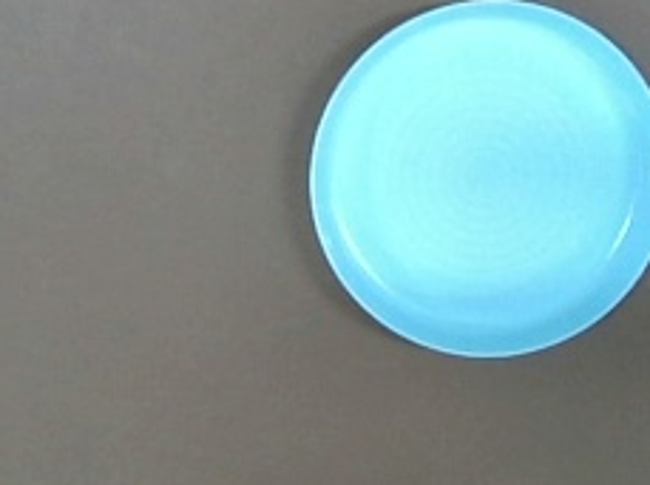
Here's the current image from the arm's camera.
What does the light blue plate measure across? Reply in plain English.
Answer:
The real width of the light blue plate is roughly 19 cm.
